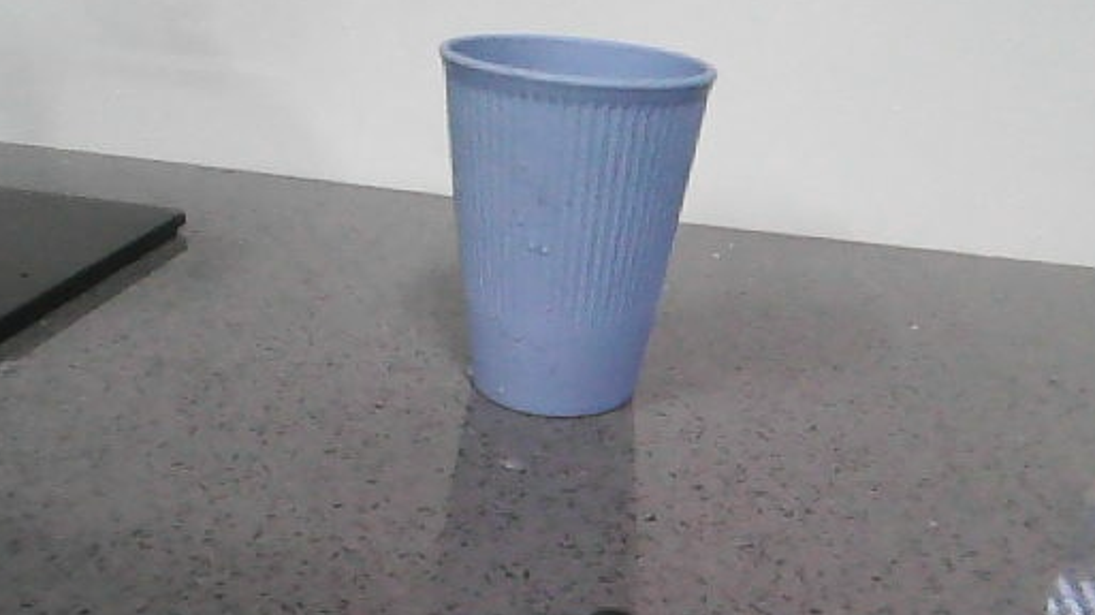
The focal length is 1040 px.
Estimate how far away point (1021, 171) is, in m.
0.538
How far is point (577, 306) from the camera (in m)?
0.311
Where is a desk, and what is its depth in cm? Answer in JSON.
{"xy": [220, 558], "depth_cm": 25.2}
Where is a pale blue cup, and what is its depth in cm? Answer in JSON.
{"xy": [575, 218], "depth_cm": 29.4}
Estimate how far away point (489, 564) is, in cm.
26.0
